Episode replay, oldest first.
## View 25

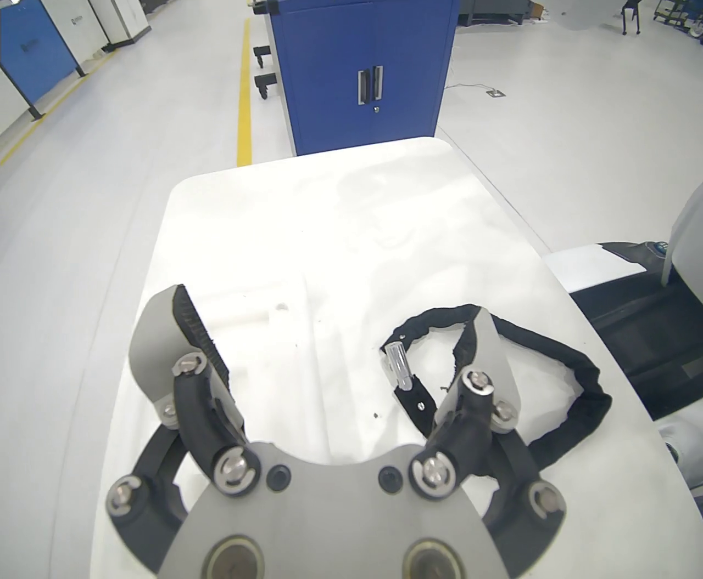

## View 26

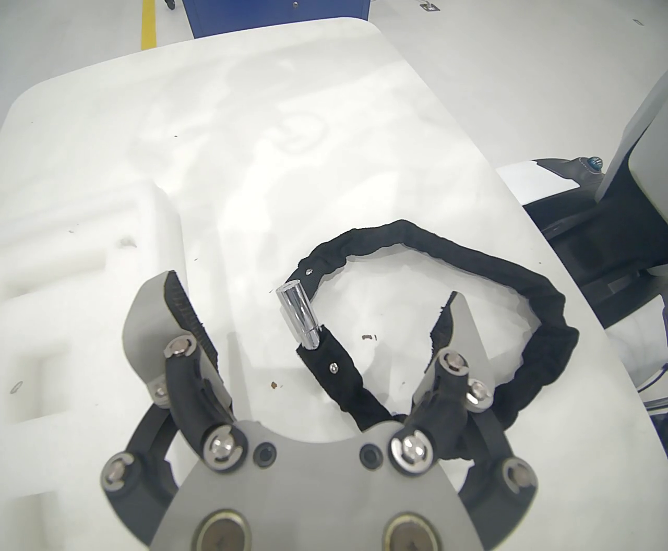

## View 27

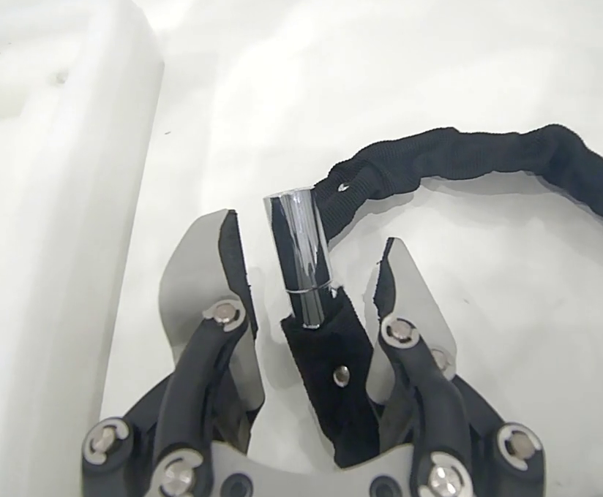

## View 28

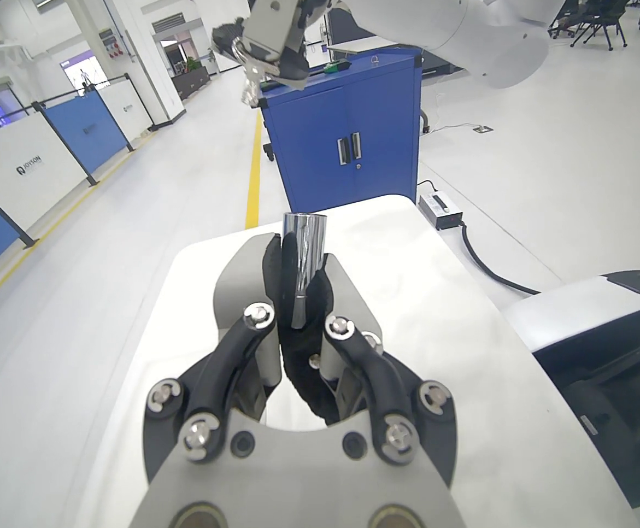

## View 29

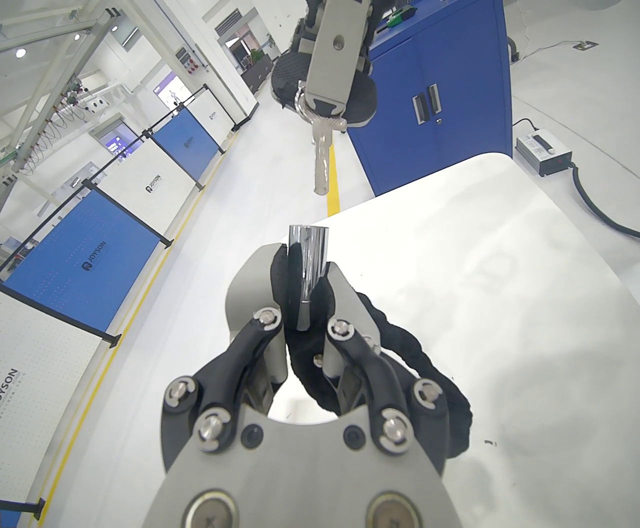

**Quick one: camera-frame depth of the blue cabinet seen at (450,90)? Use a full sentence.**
The distance between the lens and the blue cabinet seen at (450,90) is 854 mm.

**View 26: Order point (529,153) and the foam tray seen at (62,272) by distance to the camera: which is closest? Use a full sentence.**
Of point (529,153) and the foam tray seen at (62,272), the shallower in depth is the foam tray seen at (62,272).

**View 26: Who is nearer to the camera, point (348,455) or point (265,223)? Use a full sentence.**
Of point (348,455) and point (265,223), nearest the camera position is point (348,455).

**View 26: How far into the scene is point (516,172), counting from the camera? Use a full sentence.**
Seen from the camera, point (516,172) lies at a depth of 629 mm.

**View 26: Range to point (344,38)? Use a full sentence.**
The image puts point (344,38) at a depth of 381 mm.

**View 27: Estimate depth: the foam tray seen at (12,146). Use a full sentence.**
Looking through the camera, the foam tray seen at (12,146) is about 161 mm away.

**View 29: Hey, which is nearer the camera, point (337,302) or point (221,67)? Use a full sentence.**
Comparing point (337,302) and point (221,67), the smaller distance from the camera belongs to point (337,302).

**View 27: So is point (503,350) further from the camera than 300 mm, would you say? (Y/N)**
N

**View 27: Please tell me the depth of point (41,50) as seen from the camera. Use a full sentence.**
Seen from the camera, point (41,50) lies at a depth of 181 mm.

